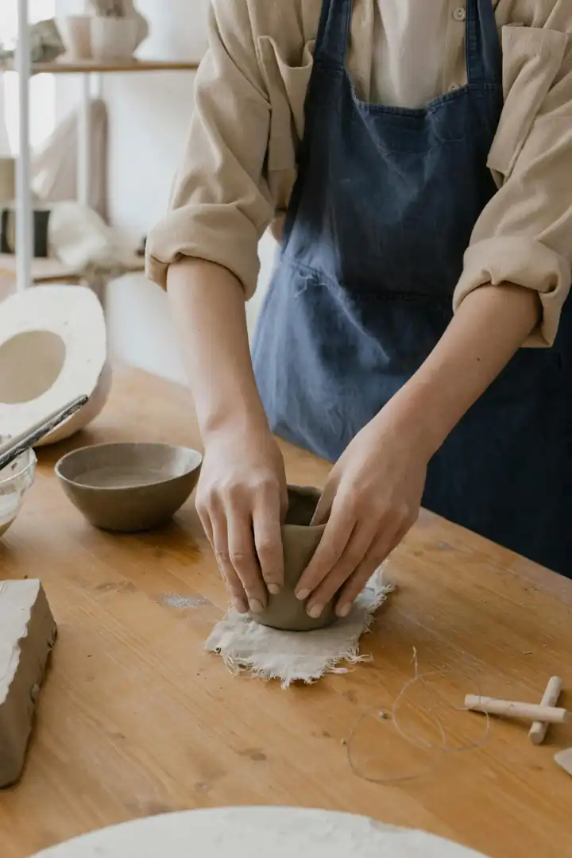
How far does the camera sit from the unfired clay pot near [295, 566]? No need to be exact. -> Depth: 1.1 m.
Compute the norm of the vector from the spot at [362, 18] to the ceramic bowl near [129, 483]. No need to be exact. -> 0.5 m
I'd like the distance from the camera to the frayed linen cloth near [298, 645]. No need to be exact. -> 1.1 m, roughly.
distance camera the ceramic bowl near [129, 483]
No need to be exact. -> Roughly 1.3 m.
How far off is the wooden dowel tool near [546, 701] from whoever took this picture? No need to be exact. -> I'd say 1.0 m.
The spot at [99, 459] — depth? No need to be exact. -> 1.3 m from the camera.
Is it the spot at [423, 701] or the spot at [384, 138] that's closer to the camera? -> The closer one is the spot at [423, 701].
